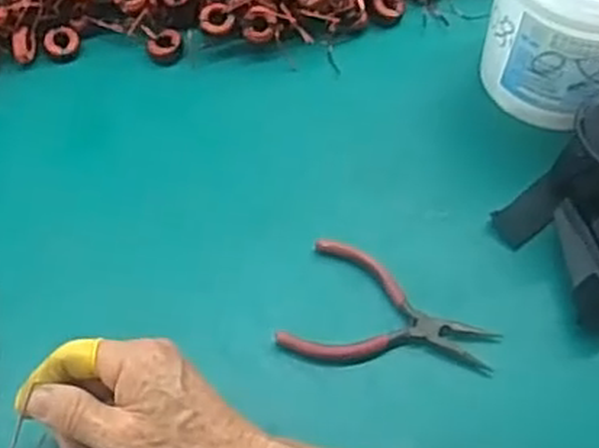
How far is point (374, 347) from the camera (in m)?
0.49
